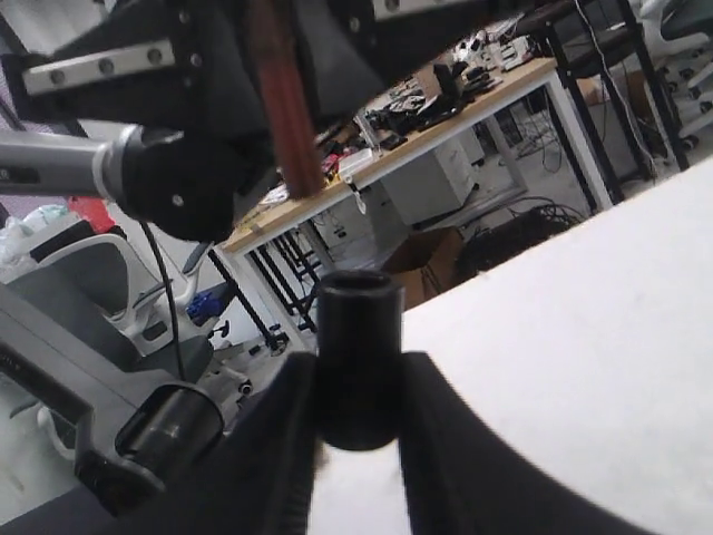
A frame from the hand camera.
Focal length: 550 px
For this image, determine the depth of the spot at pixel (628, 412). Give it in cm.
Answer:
40.5
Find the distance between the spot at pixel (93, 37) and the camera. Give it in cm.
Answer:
17.1
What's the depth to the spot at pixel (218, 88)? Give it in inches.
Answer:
6.5
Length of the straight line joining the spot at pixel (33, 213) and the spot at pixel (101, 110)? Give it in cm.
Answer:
374.6
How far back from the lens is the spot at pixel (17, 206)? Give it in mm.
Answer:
3481
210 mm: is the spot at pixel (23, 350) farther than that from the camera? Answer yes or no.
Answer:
yes
